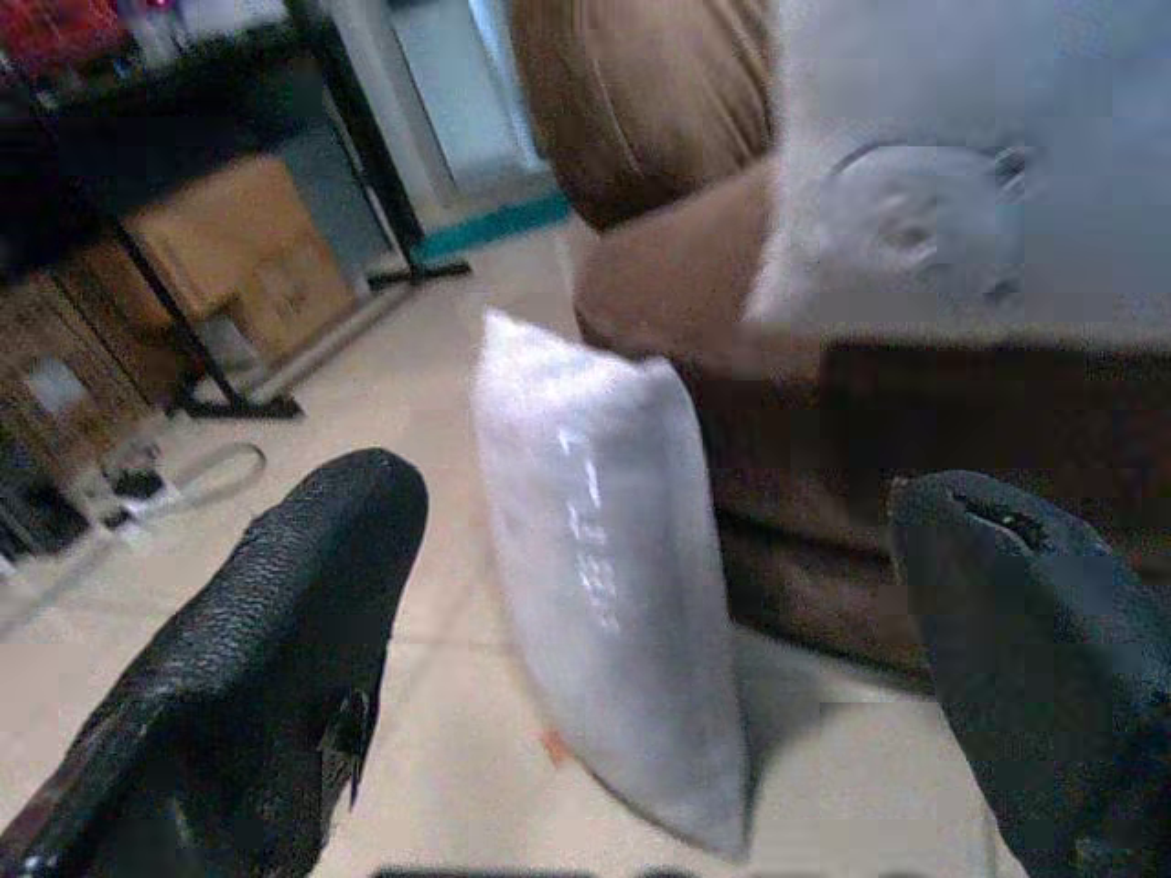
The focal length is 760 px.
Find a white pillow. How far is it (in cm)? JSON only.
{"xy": [615, 569], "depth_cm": 50.1}
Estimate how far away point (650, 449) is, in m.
0.47
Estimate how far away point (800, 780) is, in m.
0.62
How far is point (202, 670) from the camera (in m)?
0.06
